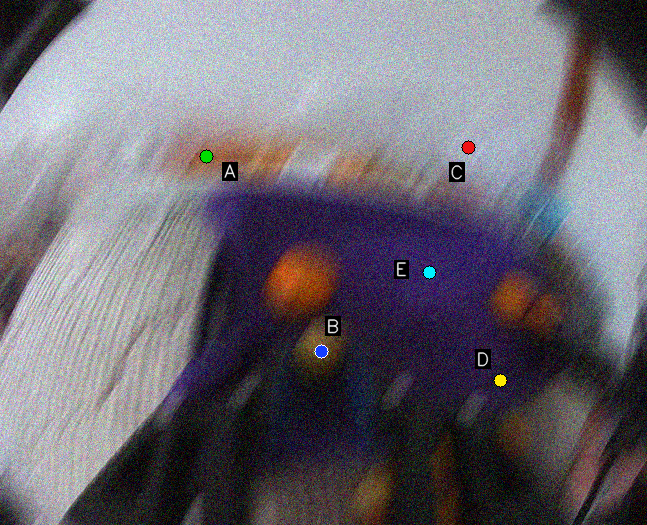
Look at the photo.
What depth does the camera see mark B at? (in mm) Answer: About 110 millimeters
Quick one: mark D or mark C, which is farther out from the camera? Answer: Mark C
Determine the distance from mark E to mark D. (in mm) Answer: About 115 millimeters
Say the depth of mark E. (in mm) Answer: About 212 millimeters
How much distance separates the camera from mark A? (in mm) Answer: About 252 millimeters
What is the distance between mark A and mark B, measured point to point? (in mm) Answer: About 270 millimeters
